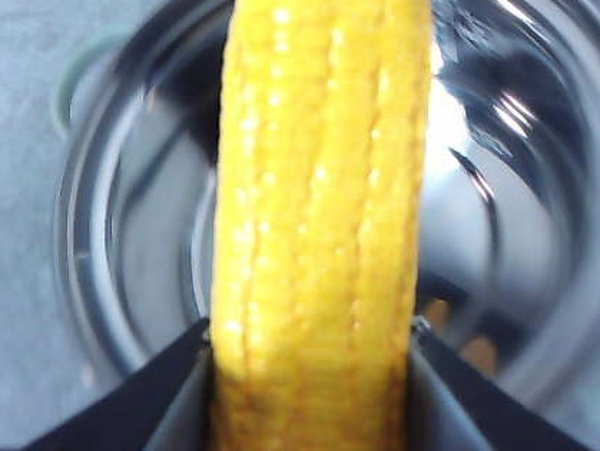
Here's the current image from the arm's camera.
the corn located at column 320, row 198 distance from viewpoint (centimetres) = 10.4
the point at column 546, row 68 observed depth (centimetres) = 24.9
the point at column 456, row 128 depth value (centimetres) = 34.3
the point at column 307, row 418 vs the point at column 105, row 262 nearer camera = point at column 307, row 418
the point at column 274, row 321 z-depth (centimetres) = 10.6
the corn located at column 320, row 198 ↔ the point at column 307, row 418 distance (centimetres) = 3.6
